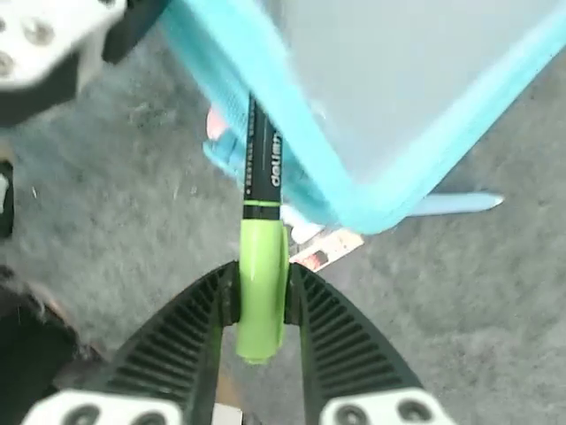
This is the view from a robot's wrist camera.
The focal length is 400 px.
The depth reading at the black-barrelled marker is 129 mm.
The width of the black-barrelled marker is 16 mm.
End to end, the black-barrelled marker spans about 83 mm.
